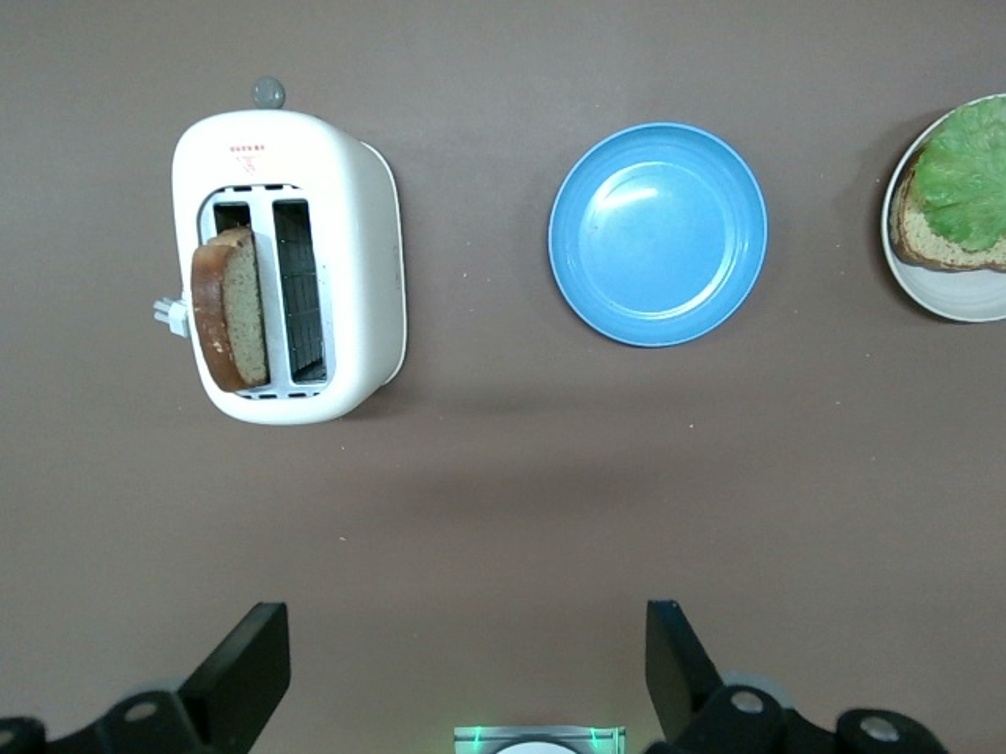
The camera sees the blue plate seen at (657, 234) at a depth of 56 centimeters.
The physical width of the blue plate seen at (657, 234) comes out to 20 centimeters.
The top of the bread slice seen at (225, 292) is 21 centimeters above the tabletop.
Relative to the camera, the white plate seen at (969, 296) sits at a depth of 57 centimeters.
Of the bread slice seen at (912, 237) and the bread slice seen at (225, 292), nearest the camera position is the bread slice seen at (225, 292).
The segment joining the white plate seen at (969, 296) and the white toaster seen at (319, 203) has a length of 58 centimeters.
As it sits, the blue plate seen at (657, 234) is 2 centimeters tall.
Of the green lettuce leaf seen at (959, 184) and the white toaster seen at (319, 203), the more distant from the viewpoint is the green lettuce leaf.
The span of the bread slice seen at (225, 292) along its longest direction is 10 centimeters.
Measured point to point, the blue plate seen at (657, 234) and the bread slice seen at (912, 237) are 23 centimeters apart.
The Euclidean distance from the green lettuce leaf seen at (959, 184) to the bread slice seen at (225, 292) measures 60 centimeters.
